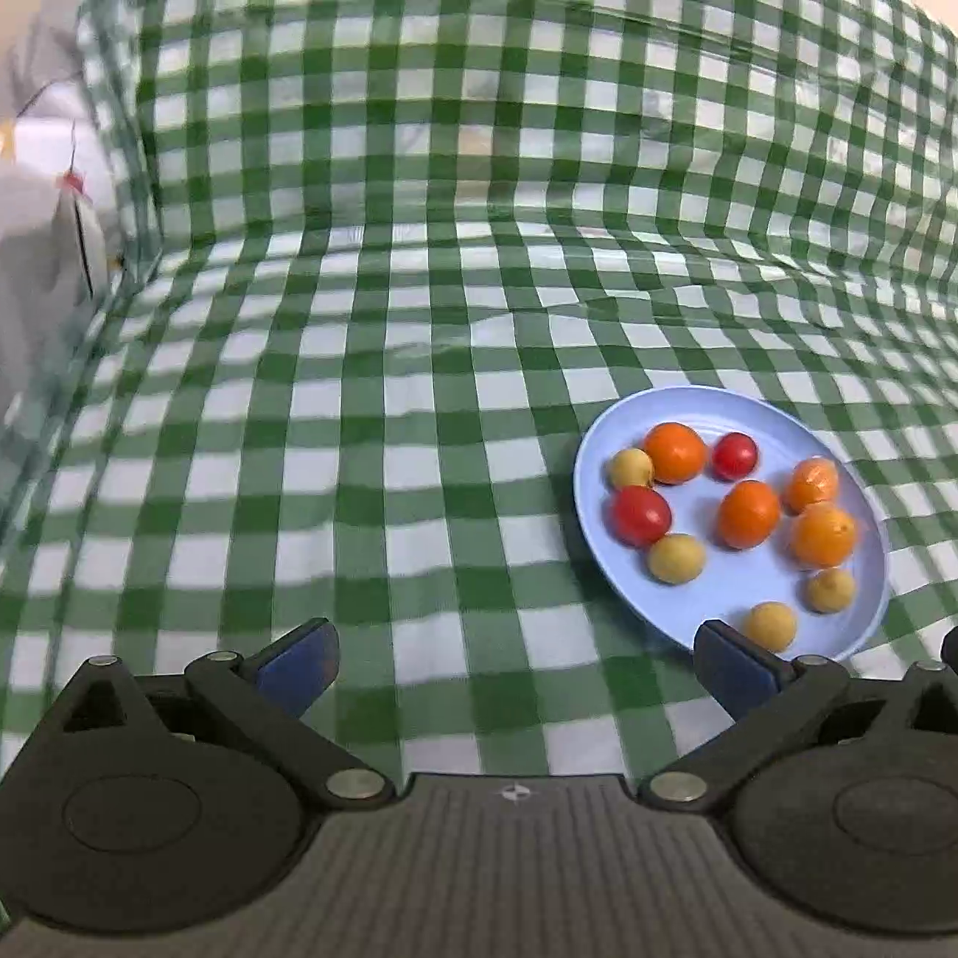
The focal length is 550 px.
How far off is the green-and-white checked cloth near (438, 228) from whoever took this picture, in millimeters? 481 millimeters
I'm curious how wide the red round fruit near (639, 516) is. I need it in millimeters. 33 millimeters
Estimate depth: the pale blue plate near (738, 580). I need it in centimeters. 28.0 centimeters
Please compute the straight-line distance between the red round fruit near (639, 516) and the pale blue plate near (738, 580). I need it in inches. 2.7 inches
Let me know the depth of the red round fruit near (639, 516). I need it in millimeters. 276 millimeters
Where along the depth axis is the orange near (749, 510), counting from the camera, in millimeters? 273 millimeters
